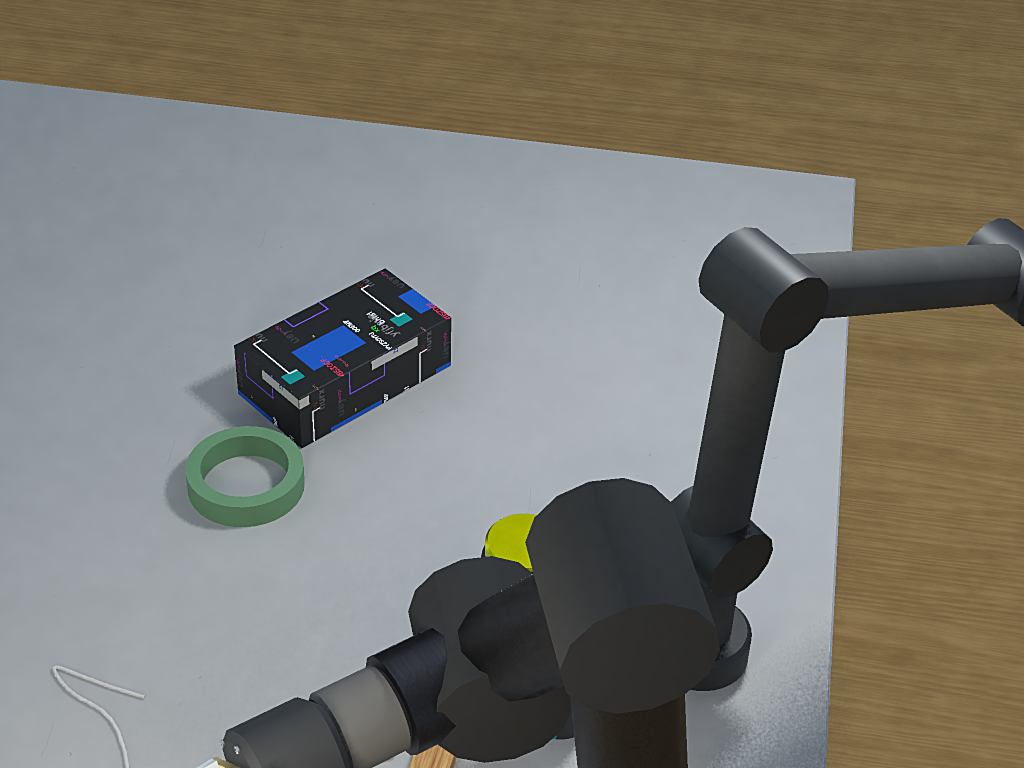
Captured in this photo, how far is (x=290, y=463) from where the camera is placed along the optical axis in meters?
1.685

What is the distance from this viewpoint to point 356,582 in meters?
1.615

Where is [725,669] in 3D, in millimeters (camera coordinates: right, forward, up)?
(167, 1521, -223)

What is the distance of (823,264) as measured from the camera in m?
1.341

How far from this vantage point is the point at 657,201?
6.662 feet

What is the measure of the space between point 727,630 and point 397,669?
415 mm

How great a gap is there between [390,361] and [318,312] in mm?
86

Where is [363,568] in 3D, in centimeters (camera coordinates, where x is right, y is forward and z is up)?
(-12.4, 162.7, -15.4)

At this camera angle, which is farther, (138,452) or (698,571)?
(138,452)

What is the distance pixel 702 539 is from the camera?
4.752 ft

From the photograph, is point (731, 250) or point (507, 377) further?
point (507, 377)

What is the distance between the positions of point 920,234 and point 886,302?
7.058 ft

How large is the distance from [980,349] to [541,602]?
7.587 feet

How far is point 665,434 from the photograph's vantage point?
1.762 meters

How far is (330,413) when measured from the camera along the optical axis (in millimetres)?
1735

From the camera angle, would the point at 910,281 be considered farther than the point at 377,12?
No

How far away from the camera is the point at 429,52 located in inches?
153.12
